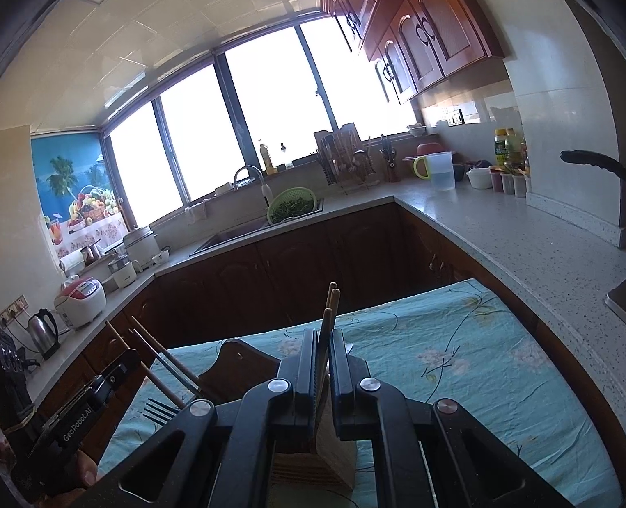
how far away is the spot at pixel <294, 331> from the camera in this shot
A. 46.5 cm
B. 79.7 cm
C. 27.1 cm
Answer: A.
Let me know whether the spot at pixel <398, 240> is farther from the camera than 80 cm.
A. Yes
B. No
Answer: A.
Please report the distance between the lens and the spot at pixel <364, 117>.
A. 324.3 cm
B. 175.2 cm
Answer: B.
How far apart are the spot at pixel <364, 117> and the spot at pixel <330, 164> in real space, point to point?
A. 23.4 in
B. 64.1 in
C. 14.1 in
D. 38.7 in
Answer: A.
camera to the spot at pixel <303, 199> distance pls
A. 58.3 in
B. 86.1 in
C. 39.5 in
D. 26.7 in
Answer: A.
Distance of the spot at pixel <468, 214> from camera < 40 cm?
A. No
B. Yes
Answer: A.
